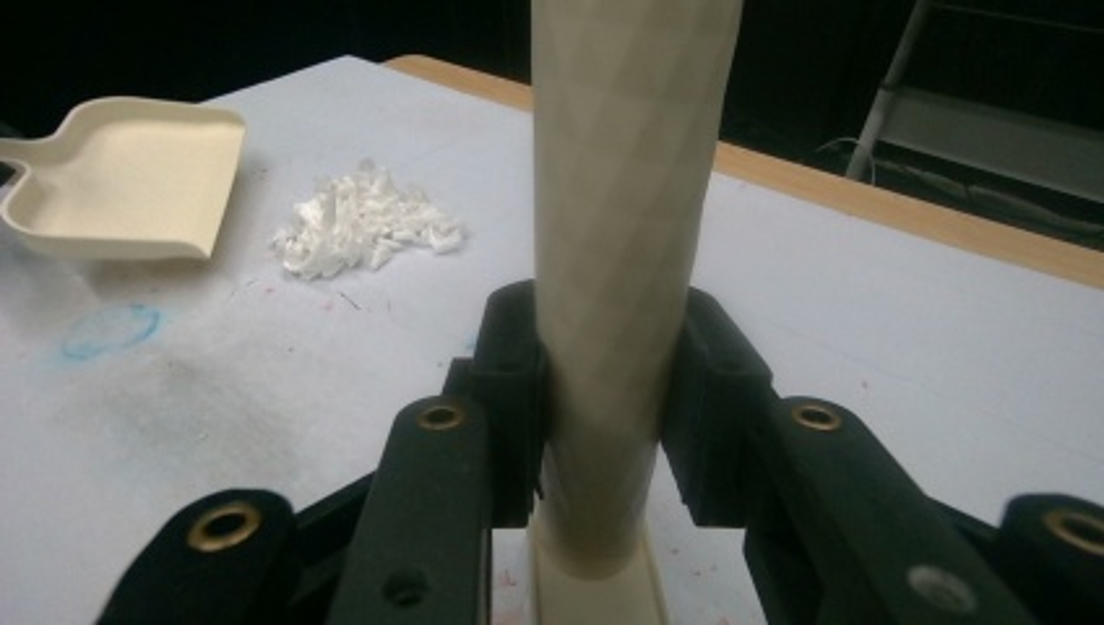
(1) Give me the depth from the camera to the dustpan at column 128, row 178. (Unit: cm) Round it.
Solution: 38
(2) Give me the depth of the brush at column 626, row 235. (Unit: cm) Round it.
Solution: 7
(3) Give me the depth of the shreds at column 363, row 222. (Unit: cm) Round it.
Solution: 39
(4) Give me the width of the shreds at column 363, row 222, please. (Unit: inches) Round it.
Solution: 4
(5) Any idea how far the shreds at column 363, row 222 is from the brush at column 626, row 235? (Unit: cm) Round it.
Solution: 35
